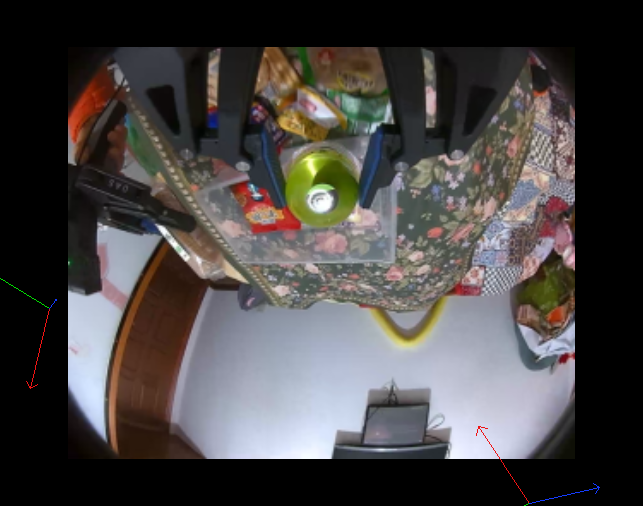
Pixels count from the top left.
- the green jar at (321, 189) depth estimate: 4 inches
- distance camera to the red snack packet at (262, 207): 11 inches
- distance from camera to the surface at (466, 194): 9 inches
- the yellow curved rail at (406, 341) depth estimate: 44 inches
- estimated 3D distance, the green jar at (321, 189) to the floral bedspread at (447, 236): 12 inches
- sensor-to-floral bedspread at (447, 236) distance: 12 inches
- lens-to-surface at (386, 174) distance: 3 inches
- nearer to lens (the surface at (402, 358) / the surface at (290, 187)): the surface at (290, 187)
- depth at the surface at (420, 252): 13 inches
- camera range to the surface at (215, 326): 69 inches
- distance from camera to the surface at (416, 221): 11 inches
